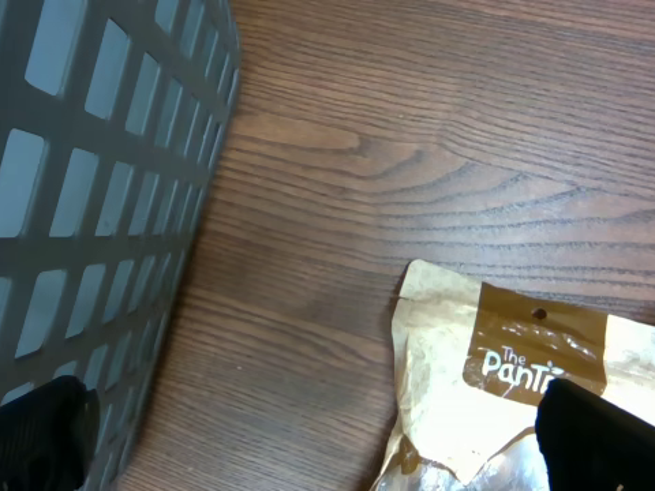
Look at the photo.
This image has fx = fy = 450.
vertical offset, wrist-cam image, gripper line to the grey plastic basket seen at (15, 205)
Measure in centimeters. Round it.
A correction of 3cm up.

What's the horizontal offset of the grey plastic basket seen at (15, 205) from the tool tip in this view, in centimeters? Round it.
Close to 8cm left.

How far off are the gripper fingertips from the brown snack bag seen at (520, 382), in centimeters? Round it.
Estimated at 18cm.

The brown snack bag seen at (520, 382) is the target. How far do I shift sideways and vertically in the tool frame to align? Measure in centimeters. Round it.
The gripper should go 12cm right and 9cm down.

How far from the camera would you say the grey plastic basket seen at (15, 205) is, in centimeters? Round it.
Close to 12cm.

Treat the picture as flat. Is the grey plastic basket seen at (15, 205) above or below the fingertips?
In the picture, the grey plastic basket seen at (15, 205) is above the fingertips.

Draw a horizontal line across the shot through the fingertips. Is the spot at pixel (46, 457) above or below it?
The spot at pixel (46, 457) appears below the fingertips in the shot.

